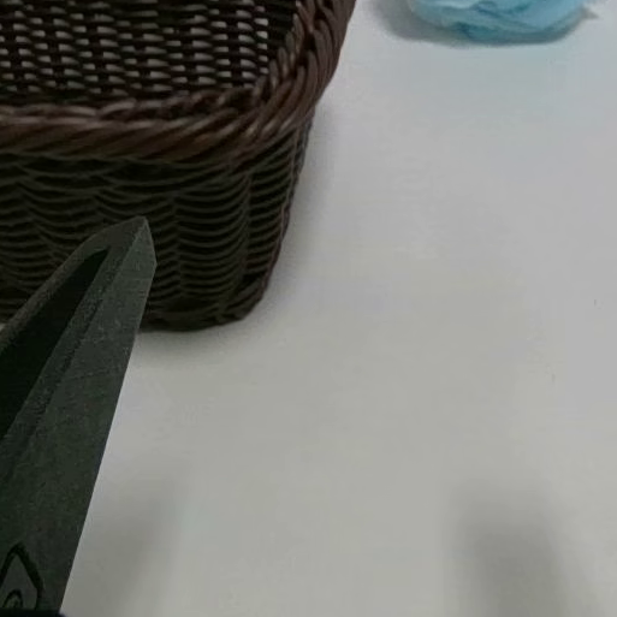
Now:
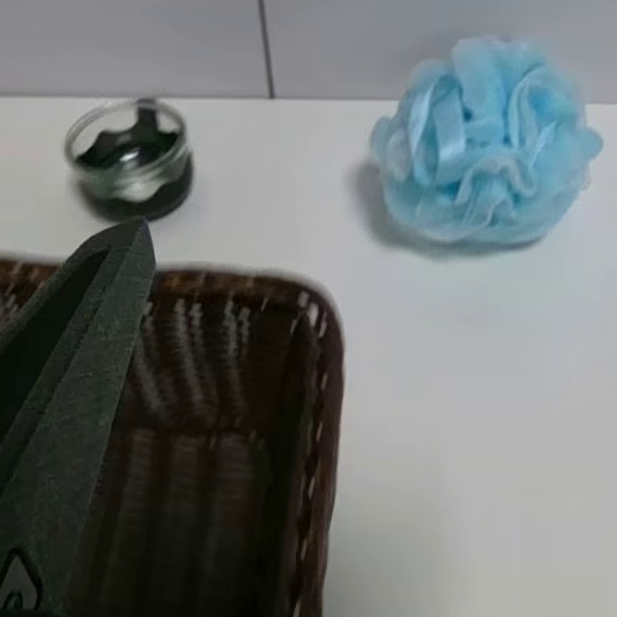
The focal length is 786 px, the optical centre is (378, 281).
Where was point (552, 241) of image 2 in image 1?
[575, 42]
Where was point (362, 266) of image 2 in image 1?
[380, 55]
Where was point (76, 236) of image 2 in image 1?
hidden
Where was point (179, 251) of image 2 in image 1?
hidden
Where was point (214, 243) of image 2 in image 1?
hidden
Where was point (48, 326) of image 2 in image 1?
on the gripper
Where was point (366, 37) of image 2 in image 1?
out of view
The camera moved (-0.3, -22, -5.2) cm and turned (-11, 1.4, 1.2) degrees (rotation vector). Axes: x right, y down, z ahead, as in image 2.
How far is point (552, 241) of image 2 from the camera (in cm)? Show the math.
In image 1: (575, 42)
Lens distortion: small
Corrected for the turn = (575, 42) rotated by (11, -1.4, -1.2) degrees = (563, -138)
Parallax in y = -138 - 241 = -379 px
Pixels from centre = -138 - 281 = -419 px
Depth = (focal length * move down - pixels from centre * move ahead) / parallax = (786 * (-22) - (-419) * (-5.2)) / (-379) = (-17292 - 2178.8) / (-379) = -19470.8 / (-379) = 51.4 cm
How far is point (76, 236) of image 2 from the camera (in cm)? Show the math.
In image 1: hidden, so can't triangulate
Depth by eye ~ 50.4 cm
